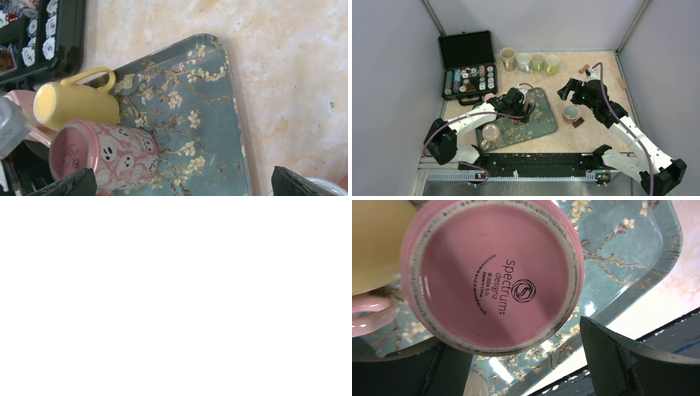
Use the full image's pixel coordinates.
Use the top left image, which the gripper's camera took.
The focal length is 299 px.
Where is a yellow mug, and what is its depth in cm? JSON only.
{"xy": [74, 101], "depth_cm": 40.9}
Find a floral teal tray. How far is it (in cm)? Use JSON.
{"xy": [202, 101], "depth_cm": 40.0}
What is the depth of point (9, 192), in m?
0.27
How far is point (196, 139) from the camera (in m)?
0.40
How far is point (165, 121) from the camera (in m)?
0.43
